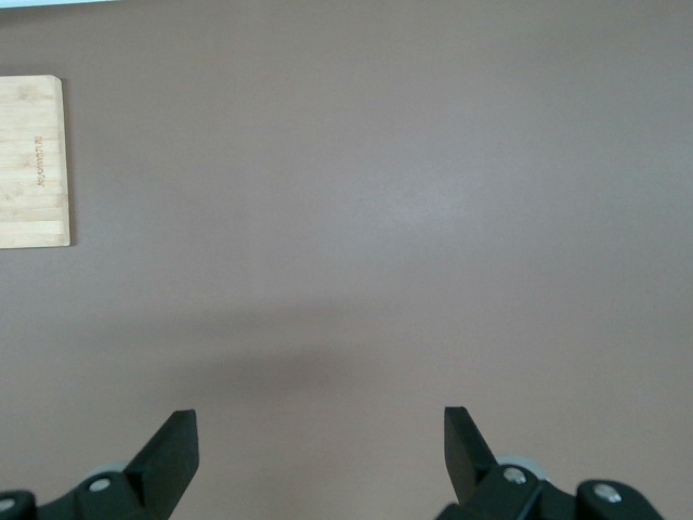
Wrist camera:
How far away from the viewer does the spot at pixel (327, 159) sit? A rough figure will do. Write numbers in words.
five hundred ninety-three millimetres
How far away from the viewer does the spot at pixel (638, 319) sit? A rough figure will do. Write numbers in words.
five hundred ninety-three millimetres
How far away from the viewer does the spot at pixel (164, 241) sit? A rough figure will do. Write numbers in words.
six hundred one millimetres
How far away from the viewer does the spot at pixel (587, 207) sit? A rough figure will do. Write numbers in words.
five hundred eighty-nine millimetres
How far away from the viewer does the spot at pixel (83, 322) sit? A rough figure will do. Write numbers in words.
six hundred eight millimetres
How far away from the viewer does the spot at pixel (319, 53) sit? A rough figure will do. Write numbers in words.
five hundred eighty-eight millimetres
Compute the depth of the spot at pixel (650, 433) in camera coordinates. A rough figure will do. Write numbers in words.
five hundred ninety-eight millimetres
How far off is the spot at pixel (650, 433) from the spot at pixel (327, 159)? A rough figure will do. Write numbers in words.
six hundred eight millimetres
